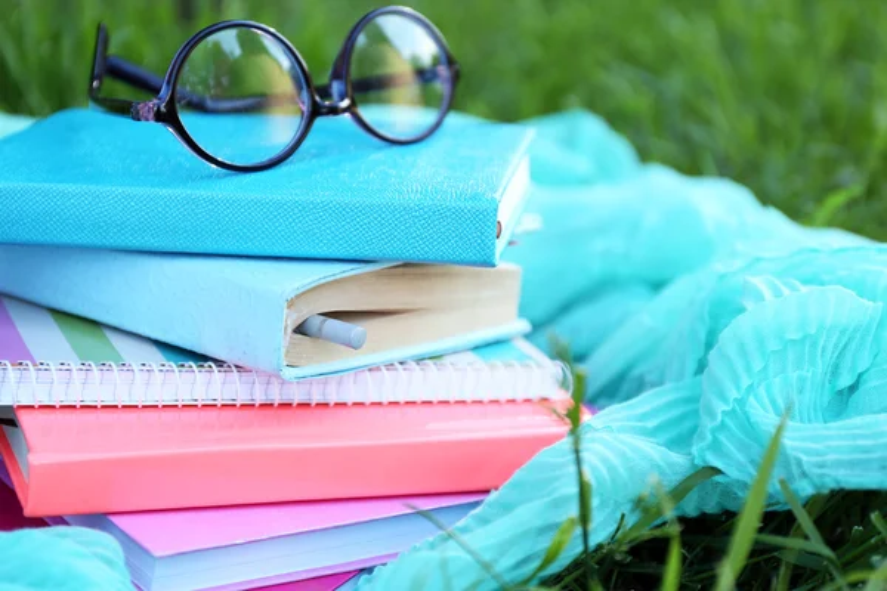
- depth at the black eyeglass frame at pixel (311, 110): 585 mm
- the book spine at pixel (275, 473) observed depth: 518 mm
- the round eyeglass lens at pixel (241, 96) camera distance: 633 mm
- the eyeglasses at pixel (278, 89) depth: 609 mm
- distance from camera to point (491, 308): 581 mm
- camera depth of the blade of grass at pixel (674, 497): 528 mm
